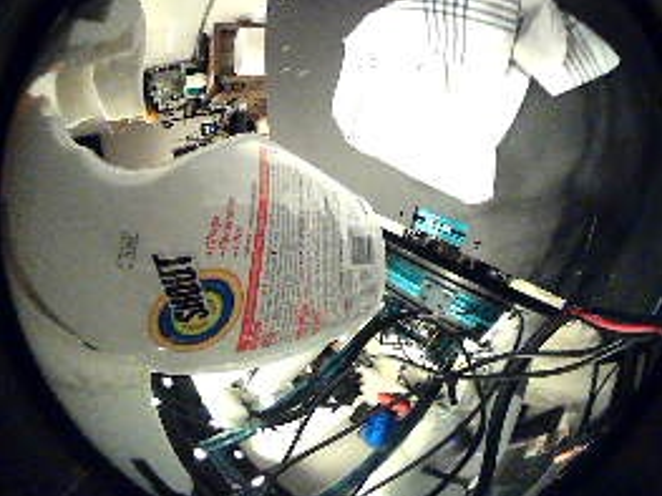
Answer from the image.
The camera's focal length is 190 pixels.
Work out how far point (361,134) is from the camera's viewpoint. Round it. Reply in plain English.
The camera is separated from point (361,134) by 28 cm.
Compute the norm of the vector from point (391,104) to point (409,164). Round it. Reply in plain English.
The distance of point (391,104) from point (409,164) is about 10 cm.
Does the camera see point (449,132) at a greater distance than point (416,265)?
Nope.
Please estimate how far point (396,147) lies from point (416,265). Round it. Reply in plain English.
Between point (396,147) and point (416,265), the distance is 30 cm.
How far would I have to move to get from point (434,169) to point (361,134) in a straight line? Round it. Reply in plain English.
The 3D distance between point (434,169) and point (361,134) comes to 14 cm.
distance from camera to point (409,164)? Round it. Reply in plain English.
Point (409,164) is at a depth of 25 cm.
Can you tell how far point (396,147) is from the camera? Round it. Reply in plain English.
The estimated depth of point (396,147) from the camera is 25 cm.
